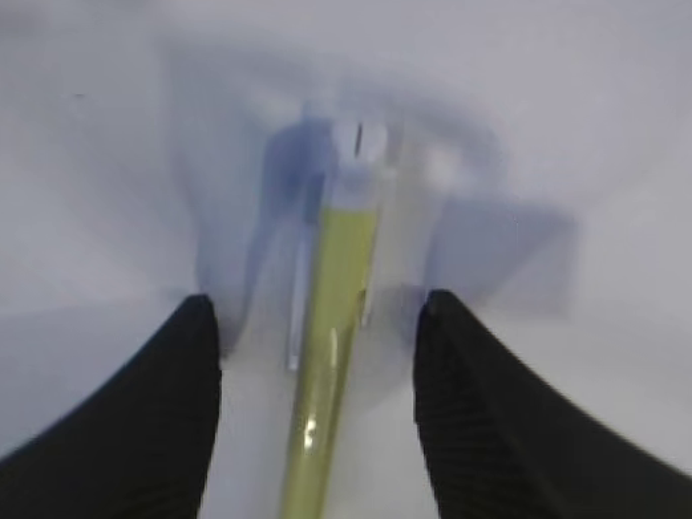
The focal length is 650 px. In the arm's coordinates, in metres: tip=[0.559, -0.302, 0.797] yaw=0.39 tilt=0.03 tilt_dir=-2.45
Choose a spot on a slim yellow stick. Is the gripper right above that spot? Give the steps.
Slim yellow stick: pixel (336, 347)
Going straight down, the gripper lands at: (312, 312)
Error right in the image ≈ 0.005 m
Error up in the image ≈ -0.001 m
Image right, in the arm's axes = (cos(yaw), sin(yaw)) = (cos(0.39), sin(0.39)) = (0.925, 0.380)
Image up, in the arm's axes = (-sin(yaw), cos(yaw)) = (-0.380, 0.925)
Move = error right × image right + error up × image up = 0.005 × (0.925, 0.380) + (-0.001) × (-0.380, 0.925) = (0.005, 0.001) m
Goal = tip + move = (0.559, -0.302) + (0.005, 0.001) = (0.564, -0.301) m
Distance to move = √(0.005² + 0.001²) = 0.005 m
Lined up (within 0.02 m)? 0.005 < 0.02, so yes
